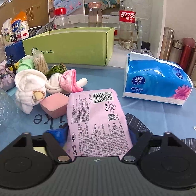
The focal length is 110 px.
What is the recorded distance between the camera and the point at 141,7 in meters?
0.368

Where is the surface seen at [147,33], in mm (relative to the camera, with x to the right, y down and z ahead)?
(242, -310, 441)

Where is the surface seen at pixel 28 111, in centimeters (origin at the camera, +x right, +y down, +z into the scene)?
(-12.6, 2.5, 17.7)

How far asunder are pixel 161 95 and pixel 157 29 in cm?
29.8

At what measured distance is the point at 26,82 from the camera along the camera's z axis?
148 mm

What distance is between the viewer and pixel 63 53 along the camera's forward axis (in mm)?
278

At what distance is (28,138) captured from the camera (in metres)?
0.073

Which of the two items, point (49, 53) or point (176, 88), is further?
point (49, 53)

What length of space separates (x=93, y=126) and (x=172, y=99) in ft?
0.530

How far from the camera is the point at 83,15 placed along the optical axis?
442 mm

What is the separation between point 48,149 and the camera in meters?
0.063

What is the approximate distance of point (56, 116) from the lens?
172 millimetres

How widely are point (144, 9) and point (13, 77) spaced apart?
58.8cm

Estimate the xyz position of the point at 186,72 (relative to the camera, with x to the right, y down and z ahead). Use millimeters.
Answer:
(478, -136, 461)

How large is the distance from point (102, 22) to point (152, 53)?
0.930 ft

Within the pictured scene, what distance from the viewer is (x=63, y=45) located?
262 millimetres

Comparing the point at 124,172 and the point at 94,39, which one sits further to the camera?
the point at 94,39

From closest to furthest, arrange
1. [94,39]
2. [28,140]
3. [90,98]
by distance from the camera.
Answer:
[28,140] < [90,98] < [94,39]

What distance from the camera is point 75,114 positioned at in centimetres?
13.0

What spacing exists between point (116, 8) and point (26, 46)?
420mm

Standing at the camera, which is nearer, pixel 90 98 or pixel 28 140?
pixel 28 140

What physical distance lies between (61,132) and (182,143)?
0.104 meters

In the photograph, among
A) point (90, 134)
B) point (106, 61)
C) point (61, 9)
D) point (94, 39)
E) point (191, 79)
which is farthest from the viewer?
point (191, 79)
